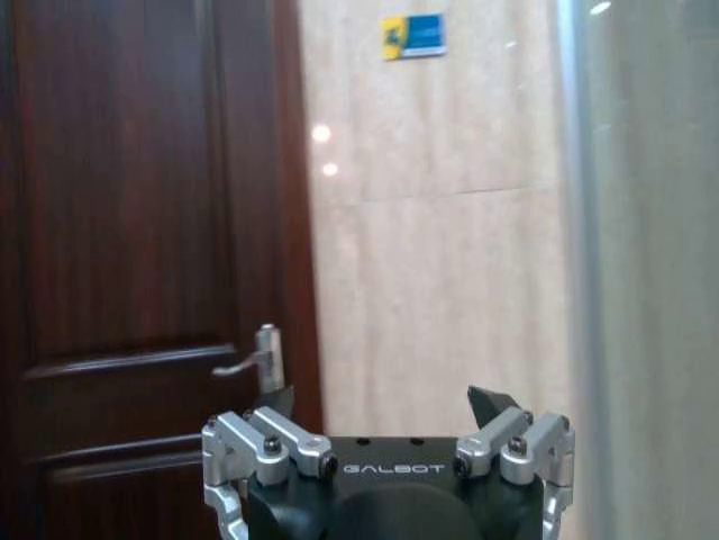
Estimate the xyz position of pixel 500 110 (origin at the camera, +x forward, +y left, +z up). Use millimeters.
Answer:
(721, -267, 248)

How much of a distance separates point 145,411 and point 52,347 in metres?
0.222

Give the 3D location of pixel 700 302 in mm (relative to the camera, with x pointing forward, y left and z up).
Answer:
(740, -677, -36)

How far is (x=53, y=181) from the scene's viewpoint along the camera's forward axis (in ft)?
2.533

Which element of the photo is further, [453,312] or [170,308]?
[170,308]

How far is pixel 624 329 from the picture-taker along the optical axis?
0.704m

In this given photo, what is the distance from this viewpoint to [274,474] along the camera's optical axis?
134 millimetres

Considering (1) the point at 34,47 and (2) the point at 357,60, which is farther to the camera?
(1) the point at 34,47

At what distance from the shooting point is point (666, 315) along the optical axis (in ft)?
2.395

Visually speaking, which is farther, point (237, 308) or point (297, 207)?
point (237, 308)

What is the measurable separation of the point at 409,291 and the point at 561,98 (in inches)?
16.33

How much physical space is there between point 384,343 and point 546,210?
375mm

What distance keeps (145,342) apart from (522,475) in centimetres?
83.4

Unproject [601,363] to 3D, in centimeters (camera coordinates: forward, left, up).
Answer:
(67.9, -43.9, -11.9)

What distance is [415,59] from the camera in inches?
28.05

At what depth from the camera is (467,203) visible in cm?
71.3

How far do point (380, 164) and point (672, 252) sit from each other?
23.69 inches

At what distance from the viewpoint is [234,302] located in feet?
2.566

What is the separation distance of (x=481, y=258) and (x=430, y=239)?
103 mm

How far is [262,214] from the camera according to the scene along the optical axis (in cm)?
78.0

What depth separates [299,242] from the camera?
0.676 m
